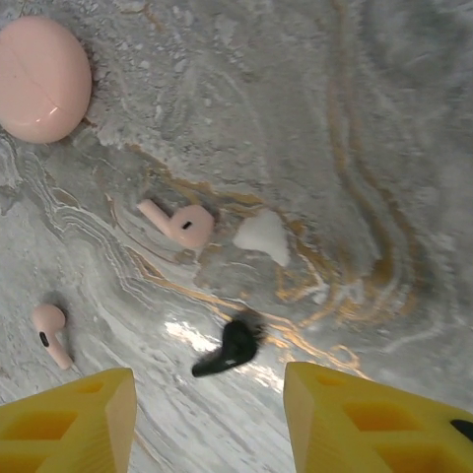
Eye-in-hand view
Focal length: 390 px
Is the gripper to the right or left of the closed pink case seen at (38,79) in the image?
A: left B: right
B
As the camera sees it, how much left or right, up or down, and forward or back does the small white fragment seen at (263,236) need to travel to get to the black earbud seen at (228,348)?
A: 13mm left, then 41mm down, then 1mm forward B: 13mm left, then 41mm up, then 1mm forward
A
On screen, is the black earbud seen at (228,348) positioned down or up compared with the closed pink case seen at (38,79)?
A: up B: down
B
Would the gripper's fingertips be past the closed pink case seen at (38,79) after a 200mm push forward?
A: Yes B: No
A
